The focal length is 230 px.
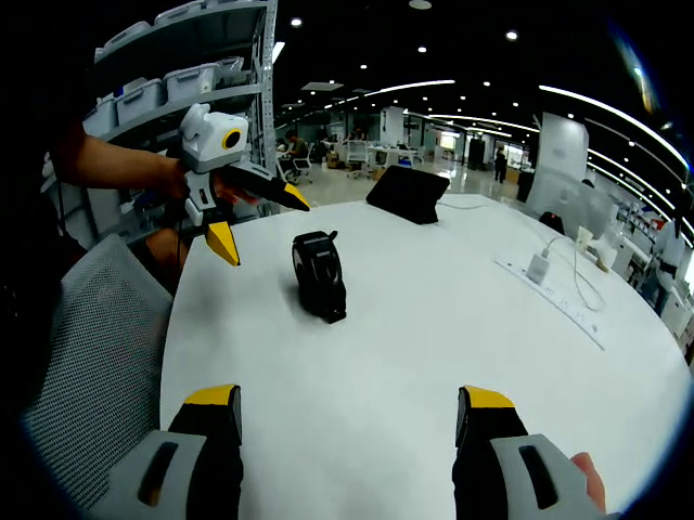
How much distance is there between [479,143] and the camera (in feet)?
14.360

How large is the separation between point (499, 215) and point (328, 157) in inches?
204.46

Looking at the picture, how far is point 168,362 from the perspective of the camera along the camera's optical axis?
0.658 ft

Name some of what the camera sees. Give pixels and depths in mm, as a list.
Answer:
- tape measure (320, 276): 255 mm

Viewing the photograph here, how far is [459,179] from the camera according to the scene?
13.073 feet

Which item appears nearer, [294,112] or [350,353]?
[350,353]

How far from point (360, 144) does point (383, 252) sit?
5133 mm

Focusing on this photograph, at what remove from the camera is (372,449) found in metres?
0.149

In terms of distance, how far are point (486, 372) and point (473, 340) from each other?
47 mm

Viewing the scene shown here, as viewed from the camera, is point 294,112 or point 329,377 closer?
point 329,377

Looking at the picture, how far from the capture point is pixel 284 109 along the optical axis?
4.785 meters

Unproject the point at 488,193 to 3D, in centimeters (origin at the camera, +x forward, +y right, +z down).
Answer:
(354.3, 258.9, -156.6)

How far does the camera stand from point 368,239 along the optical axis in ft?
1.514

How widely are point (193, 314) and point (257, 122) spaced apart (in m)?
1.431

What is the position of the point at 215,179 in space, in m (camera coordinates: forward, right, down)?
(0.240, -0.174, -0.126)

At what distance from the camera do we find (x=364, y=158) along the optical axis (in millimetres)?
4685

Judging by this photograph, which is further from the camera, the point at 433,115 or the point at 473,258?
the point at 433,115

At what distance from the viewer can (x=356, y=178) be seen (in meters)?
4.359
